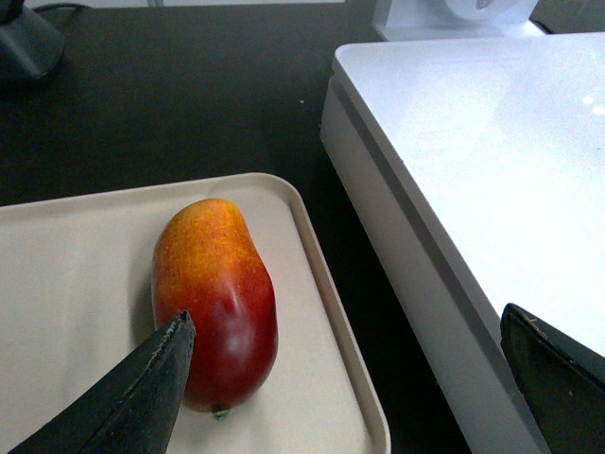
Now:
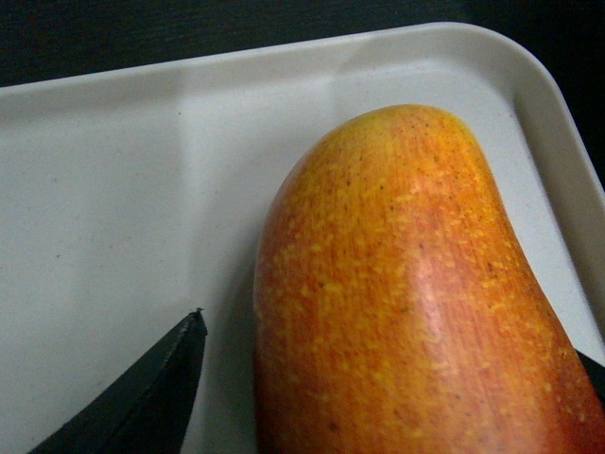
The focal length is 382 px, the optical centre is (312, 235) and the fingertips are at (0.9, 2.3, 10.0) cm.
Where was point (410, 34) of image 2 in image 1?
[238, 177]
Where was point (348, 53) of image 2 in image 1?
[211, 185]
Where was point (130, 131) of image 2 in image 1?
[105, 219]
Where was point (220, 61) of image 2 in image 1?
[151, 189]
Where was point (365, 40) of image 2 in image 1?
[218, 180]
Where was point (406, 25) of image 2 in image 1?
[236, 173]
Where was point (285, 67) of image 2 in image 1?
[182, 191]
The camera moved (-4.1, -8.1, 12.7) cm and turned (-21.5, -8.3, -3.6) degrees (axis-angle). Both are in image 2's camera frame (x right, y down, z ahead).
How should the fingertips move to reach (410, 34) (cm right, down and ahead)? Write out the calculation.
In image 1: (238, 177)
Lens distortion: small
Without the rotation = (238, 177) rotated by (21.5, 8.3, 3.6) degrees = (298, 12)
Parallax in x = 298 - 410 = -112 px
Pixels from centre = 298 - 312 = -14 px
Depth = (focal length × move right - pixels from centre × move ahead) / parallax = (382 × (-4.1) - (-14) × 12.7) / (-112) = (-1566.2 - (-177.8)) / (-112) = -1388.4 / (-112) = 12.4 cm
Right of the camera = (x - centre x) × depth / focal length = (410 - 312) × 12.4 / 382 = 3.2 cm
Down from the camera = (y - centre y) × depth / focal length = (34 - 235) × 12.4 / 382 = -6.5 cm
Offset = (right, down, depth) - fingertips = (3.2, -6.5, 12.4) - (0.9, 2.3, 10.0) = (2.3, -8.8, 2.4) cm
Between the fingers? no
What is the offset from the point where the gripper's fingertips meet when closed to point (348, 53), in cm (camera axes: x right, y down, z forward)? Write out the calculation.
In image 1: (211, 185)
Lens distortion: small
Without the rotation = (211, 185) rotated by (21.5, 8.3, 3.6) degrees = (268, 22)
Parallax in x = 268 - 348 = -80 px
Pixels from centre = 268 - 312 = -44 px
Depth = (focal length × move right - pixels from centre × move ahead) / parallax = (382 × (-4.1) - (-44) × 12.7) / (-80) = (-1566.2 - (-558.8)) / (-80) = -1007.4 / (-80) = 12.6 cm
Right of the camera = (x - centre x) × depth / focal length = (348 - 312) × 12.6 / 382 = 1.2 cm
Down from the camera = (y - centre y) × depth / focal length = (53 - 235) × 12.6 / 382 = -6.0 cm
Offset = (right, down, depth) - fingertips = (1.2, -6.0, 12.6) - (0.9, 2.3, 10.0) = (0.3, -8.3, 2.6) cm
Between the fingers? no
